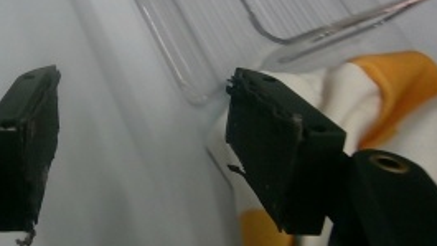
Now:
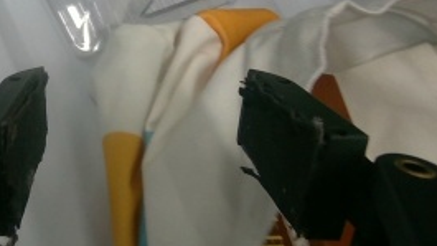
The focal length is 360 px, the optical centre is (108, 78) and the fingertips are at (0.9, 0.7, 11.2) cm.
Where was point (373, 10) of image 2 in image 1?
out of view
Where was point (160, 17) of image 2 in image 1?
[295, 64]
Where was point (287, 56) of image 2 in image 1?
out of view
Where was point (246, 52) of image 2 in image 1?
out of view
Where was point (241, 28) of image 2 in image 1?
[404, 77]
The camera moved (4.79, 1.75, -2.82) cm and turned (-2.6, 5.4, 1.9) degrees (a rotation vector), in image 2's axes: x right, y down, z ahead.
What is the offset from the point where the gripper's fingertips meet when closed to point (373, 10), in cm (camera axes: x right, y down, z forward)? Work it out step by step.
Match in image 1: out of view, so can't triangulate
Depth ≈ 14.8 cm
Right of the camera = (x - centre x) * depth / focal length = (373 - 108) * 14.8 / 360 = 10.9 cm
Down from the camera = (y - centre y) * depth / focal length = (10 - 78) * 14.8 / 360 = -2.8 cm
Offset = (right, down, depth) - fingertips = (10.9, -2.8, 14.8) - (0.9, 0.7, 11.2) = (10.0, -3.5, 3.6) cm
Between the fingers? no
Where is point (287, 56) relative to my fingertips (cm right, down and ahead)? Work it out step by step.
Match in image 1: out of view, so can't triangulate
Depth ≈ 15.0 cm
Right of the camera = (x - centre x) * depth / focal length = (287 - 108) * 15.0 / 360 = 7.5 cm
Down from the camera = (y - centre y) * depth / focal length = (56 - 78) * 15.0 / 360 = -0.9 cm
Offset = (right, down, depth) - fingertips = (7.5, -0.9, 15.0) - (0.9, 0.7, 11.2) = (6.6, -1.6, 3.8) cm
Between the fingers? no
